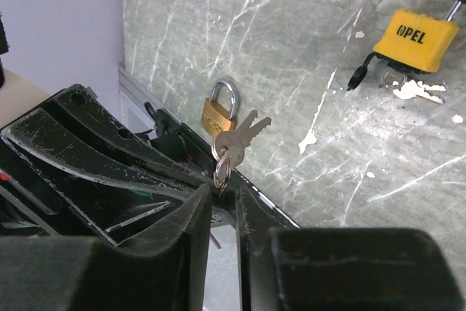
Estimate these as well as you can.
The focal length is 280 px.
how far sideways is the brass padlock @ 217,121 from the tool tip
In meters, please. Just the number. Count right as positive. -0.023
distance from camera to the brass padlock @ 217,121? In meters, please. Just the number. 0.444
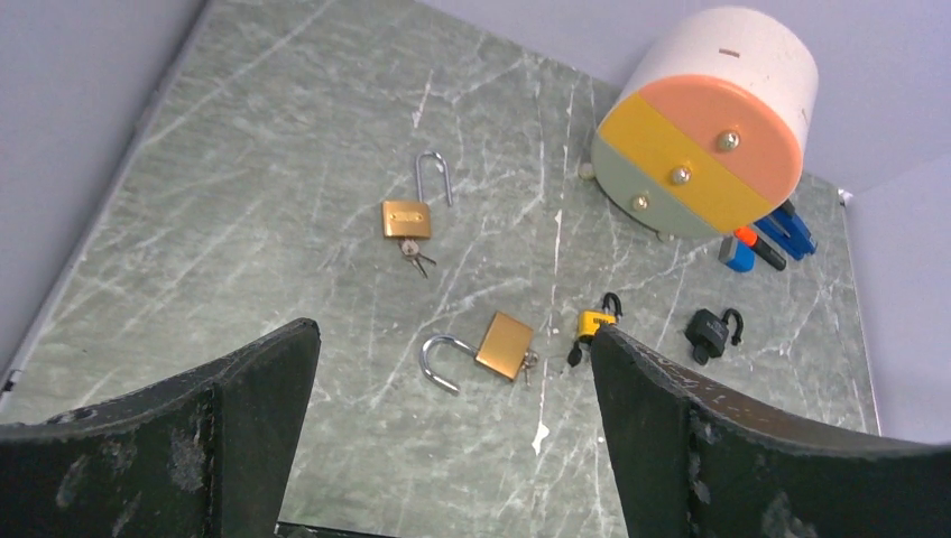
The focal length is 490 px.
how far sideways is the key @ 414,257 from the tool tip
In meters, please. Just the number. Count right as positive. -0.069
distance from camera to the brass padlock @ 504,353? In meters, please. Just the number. 0.569
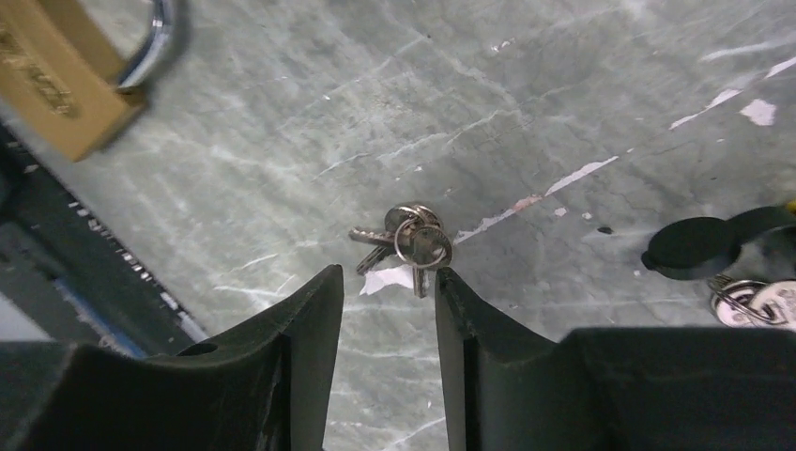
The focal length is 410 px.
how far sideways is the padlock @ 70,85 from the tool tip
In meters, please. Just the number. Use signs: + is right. -0.124
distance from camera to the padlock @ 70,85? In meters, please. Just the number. 0.156
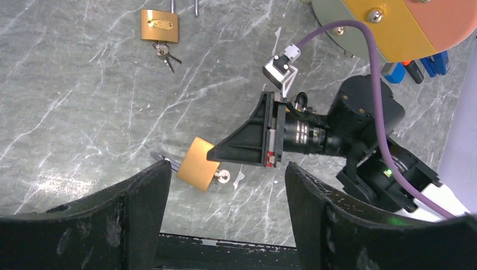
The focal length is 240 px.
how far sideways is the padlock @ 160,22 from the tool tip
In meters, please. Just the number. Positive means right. -0.121
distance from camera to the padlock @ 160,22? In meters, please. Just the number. 0.384
